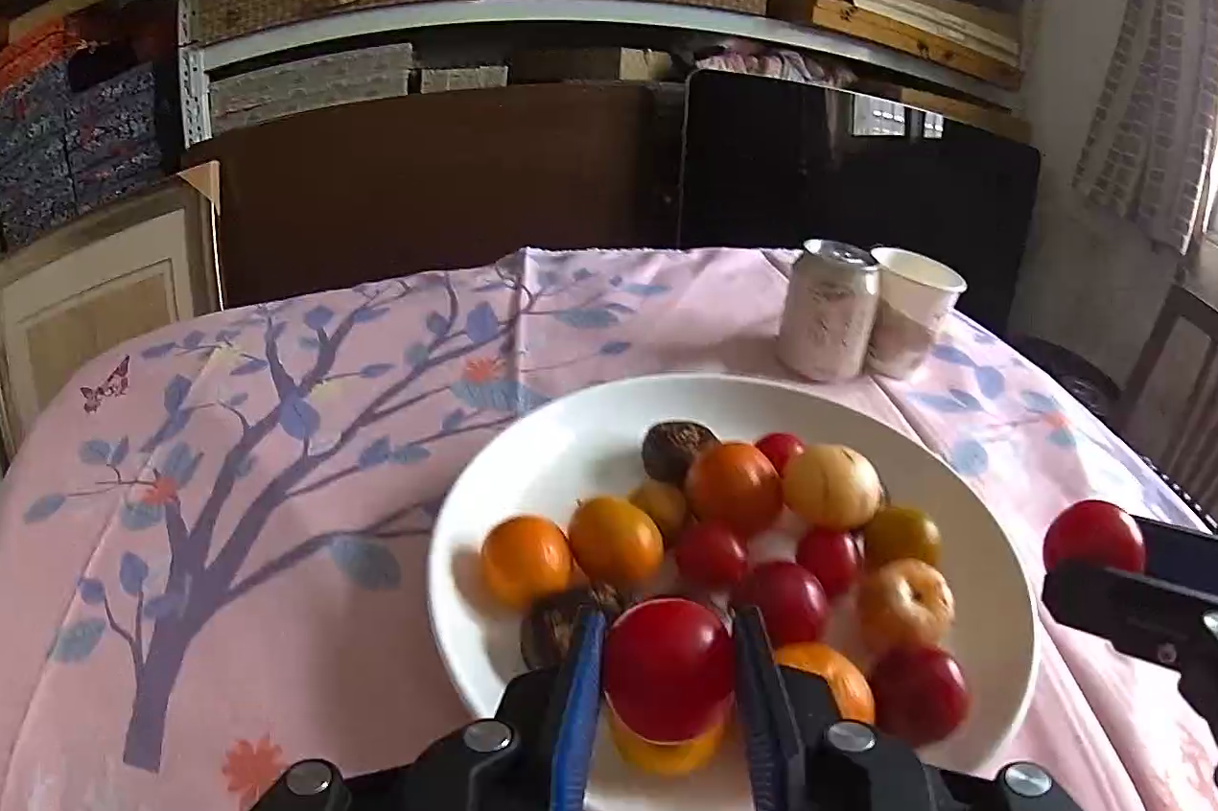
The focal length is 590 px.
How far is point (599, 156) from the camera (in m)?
0.958
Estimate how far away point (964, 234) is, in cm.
118.0
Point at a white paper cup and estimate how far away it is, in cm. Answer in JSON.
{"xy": [922, 289], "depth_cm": 36.1}
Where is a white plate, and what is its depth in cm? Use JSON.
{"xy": [575, 449], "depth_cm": 29.0}
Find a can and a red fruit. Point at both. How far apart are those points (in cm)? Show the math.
Can: pixel (831, 297), depth ≈ 36.2 cm
Red fruit: pixel (788, 595), depth ≈ 20.3 cm
Difference in the image plane ≈ 17.3 cm
Depth difference = 36.2 - 20.3 = 15.9 cm
Distance = sqrt(difference in the image plane^2 + depth difference^2) = sqrt(17.3^2 + 15.9^2) = 23.5 cm
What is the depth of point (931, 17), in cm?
90.5
